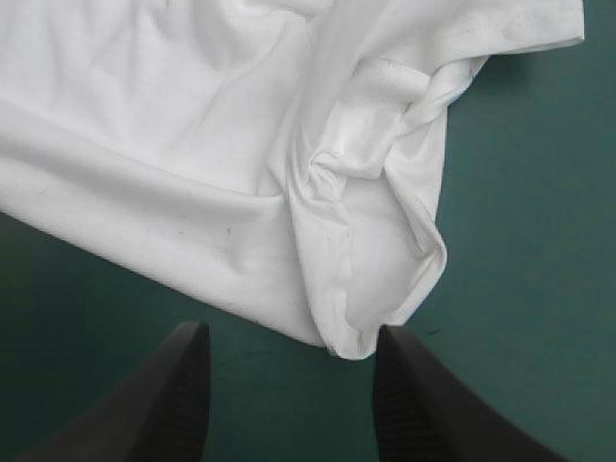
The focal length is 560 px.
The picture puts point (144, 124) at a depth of 29.8 cm.
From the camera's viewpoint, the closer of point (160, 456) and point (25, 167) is point (160, 456).
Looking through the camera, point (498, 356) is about 28.7 cm away.
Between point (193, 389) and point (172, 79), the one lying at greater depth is point (172, 79).
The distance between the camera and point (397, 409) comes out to 10.4 cm.
